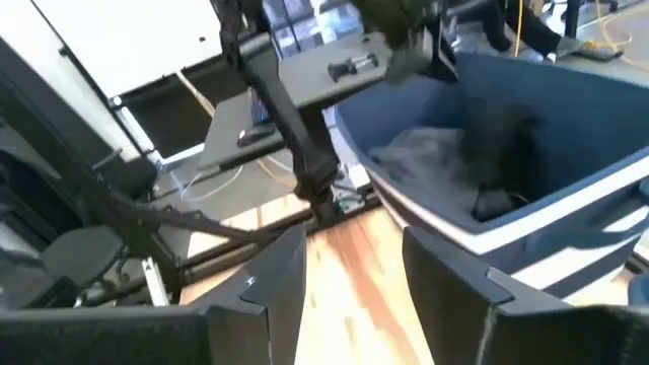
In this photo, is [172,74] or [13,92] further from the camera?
[172,74]

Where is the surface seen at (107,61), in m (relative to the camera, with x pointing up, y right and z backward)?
(1.100, -2.005, -2.927)

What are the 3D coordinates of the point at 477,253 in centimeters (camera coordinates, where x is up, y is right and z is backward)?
(-6.6, 13.7, -30.6)

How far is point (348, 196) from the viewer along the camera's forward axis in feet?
2.51

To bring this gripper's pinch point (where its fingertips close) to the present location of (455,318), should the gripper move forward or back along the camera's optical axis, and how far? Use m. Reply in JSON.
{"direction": "back", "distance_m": 0.037}

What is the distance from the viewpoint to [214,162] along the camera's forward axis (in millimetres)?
1074

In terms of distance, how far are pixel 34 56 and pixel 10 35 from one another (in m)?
0.17

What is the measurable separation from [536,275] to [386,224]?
337 millimetres

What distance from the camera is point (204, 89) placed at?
319.5 centimetres

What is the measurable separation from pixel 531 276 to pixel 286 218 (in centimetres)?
52.4

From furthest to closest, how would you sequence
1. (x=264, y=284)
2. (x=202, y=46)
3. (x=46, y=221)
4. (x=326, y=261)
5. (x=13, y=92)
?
1. (x=202, y=46)
2. (x=46, y=221)
3. (x=326, y=261)
4. (x=13, y=92)
5. (x=264, y=284)

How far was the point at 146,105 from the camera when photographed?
321.2cm

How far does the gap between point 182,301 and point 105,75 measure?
10.284 ft

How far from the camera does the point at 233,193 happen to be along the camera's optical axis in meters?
2.87

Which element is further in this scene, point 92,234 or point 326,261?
point 92,234

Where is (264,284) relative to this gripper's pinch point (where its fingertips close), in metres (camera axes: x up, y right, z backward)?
(-0.002, -0.024, 0.043)

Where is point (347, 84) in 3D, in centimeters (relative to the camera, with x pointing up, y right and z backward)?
(30.4, 5.1, -101.0)

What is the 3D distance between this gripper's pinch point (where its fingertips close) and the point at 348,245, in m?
0.57

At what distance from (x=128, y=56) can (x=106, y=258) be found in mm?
2329

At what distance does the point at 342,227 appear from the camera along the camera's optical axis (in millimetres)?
720

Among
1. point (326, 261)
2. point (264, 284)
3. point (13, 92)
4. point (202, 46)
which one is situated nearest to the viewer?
point (264, 284)

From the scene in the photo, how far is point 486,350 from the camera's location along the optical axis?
62 mm

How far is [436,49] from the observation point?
0.36 metres

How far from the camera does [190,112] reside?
3.30m

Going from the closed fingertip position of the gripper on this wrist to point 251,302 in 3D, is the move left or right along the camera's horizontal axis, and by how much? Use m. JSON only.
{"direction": "left", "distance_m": 0.025}

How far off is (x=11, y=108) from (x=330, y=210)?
54.8 cm

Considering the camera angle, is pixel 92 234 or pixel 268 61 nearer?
pixel 268 61
